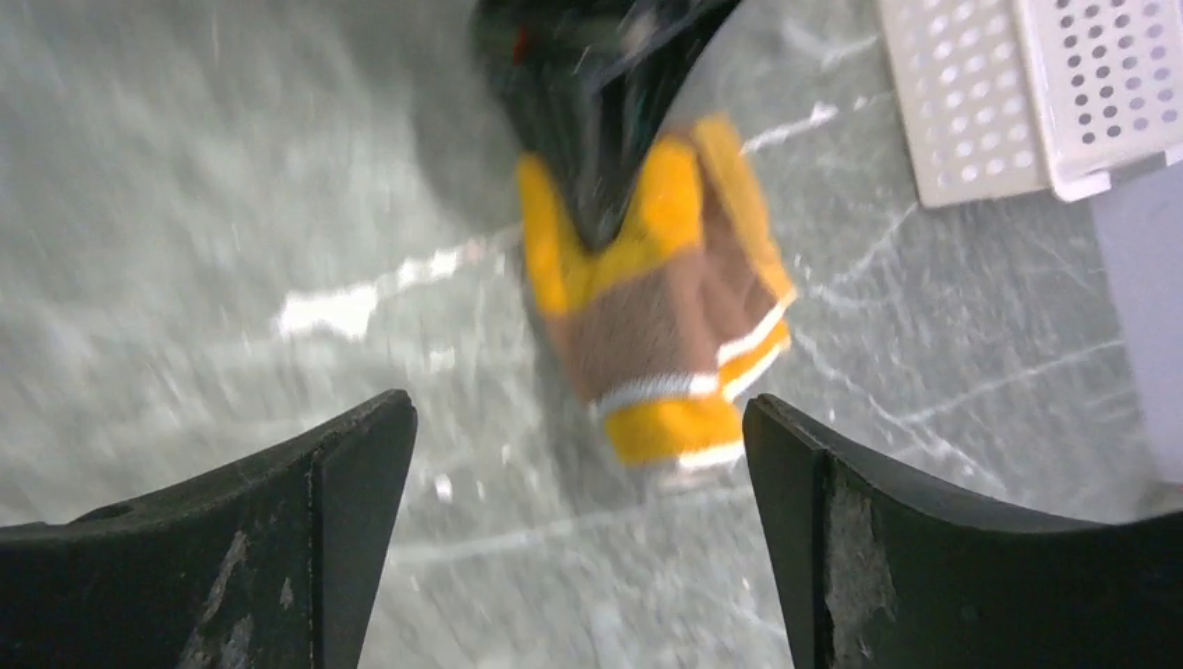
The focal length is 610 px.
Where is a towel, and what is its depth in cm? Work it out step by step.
Position in the image: (663, 307)
Edge pixels: (639, 176), (698, 464)
Apparent span = sqrt((698 - 639)^2 + (464 - 176)^2) = 294 px
Actual span ≈ 11.8 cm
Distance from the camera = focal length * actual span / apparent span = 610 * 11.8 / 294 = 24.5 cm
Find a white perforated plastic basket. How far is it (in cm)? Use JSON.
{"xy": [1041, 80], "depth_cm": 31.8}
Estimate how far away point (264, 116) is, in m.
0.217
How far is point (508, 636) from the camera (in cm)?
25.4
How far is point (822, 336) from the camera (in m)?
0.351
